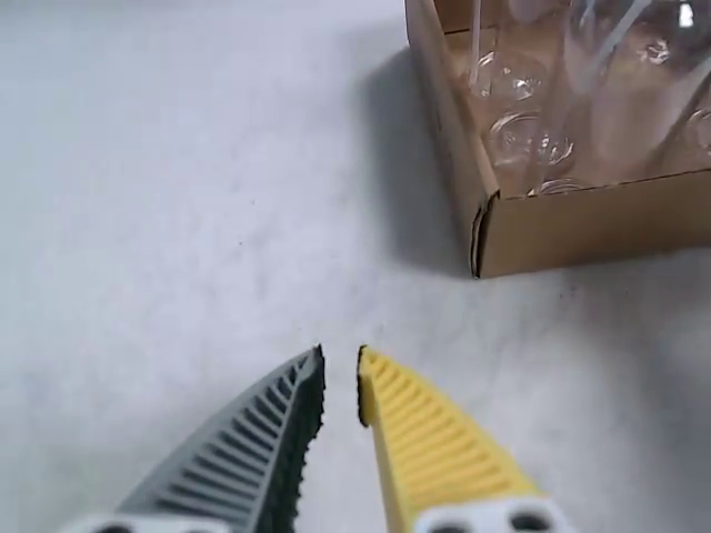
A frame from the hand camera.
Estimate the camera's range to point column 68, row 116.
Approx. 26.7 cm

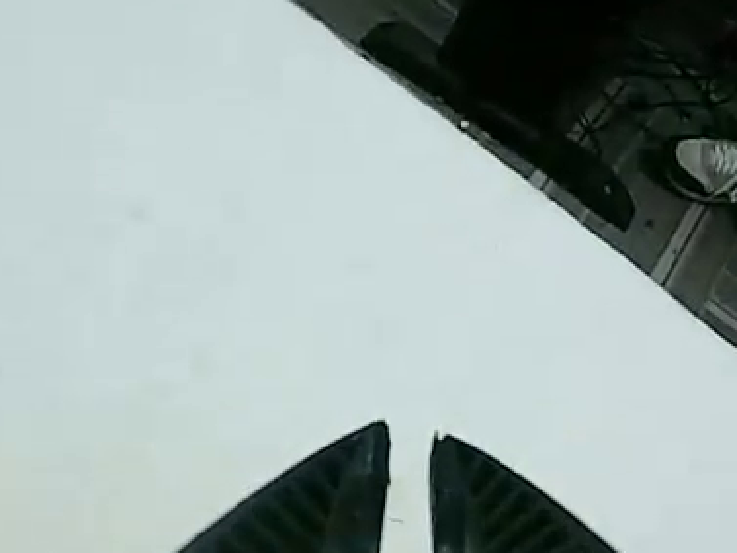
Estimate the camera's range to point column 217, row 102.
Approx. 26.7 cm

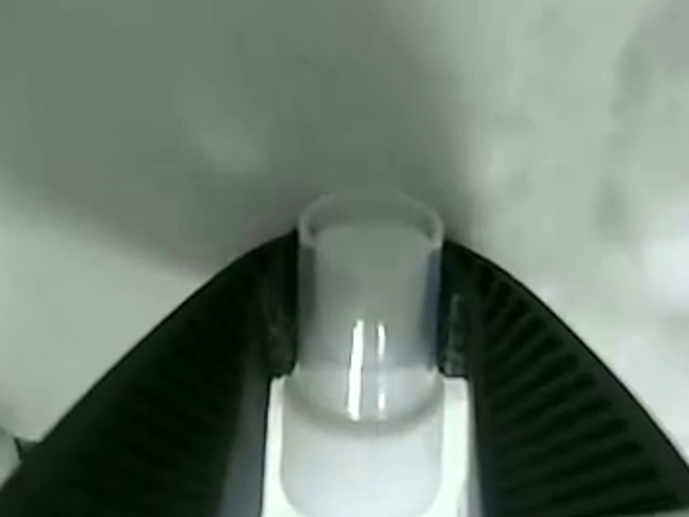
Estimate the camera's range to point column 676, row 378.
Approx. 14.1 cm

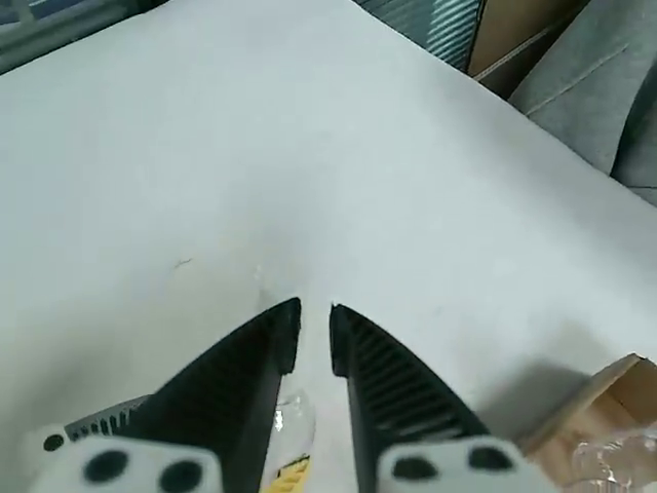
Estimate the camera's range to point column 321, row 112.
Approx. 44.5 cm

